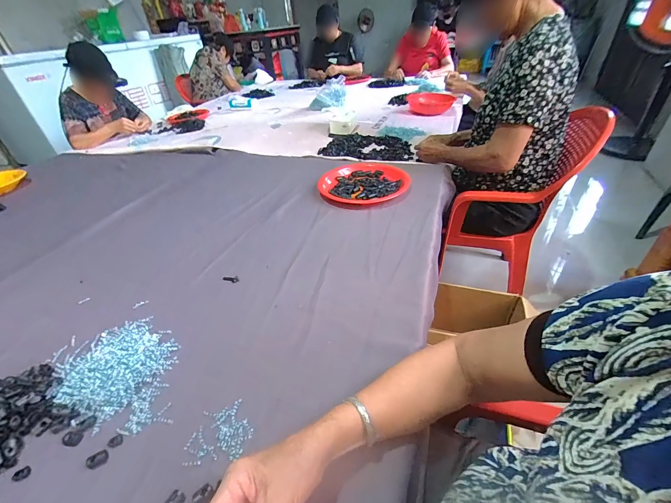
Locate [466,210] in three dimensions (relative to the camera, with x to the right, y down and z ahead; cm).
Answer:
(39.8, -12.6, 92.1)

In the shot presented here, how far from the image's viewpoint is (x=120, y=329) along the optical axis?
52.9 cm

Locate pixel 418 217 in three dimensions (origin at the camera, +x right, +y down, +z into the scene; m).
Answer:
(0.206, -0.085, 0.748)

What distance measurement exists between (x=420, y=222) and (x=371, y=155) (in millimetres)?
476

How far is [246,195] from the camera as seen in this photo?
140.3 cm

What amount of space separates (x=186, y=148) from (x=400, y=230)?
1121 millimetres

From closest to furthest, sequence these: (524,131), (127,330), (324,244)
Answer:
(127,330) < (324,244) < (524,131)

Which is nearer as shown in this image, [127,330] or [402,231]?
[127,330]

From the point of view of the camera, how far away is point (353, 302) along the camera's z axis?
53.8 centimetres

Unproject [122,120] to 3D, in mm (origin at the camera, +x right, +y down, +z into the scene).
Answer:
(-1164, -717, 1652)

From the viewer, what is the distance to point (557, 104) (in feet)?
2.522

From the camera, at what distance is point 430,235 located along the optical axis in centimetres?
68.9

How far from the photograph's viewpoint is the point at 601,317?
0.240 m

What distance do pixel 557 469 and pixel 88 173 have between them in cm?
170.8

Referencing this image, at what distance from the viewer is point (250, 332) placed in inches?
20.16

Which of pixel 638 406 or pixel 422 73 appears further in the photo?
pixel 422 73

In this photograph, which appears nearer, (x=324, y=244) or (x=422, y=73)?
(x=324, y=244)

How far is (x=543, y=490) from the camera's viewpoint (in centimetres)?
24.0

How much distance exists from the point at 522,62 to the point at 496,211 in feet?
1.283

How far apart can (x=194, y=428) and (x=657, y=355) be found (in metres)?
0.469

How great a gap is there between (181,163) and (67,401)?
3.700 ft

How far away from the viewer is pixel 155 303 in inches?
23.18

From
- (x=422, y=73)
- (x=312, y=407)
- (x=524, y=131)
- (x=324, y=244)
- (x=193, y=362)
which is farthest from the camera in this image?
(x=422, y=73)
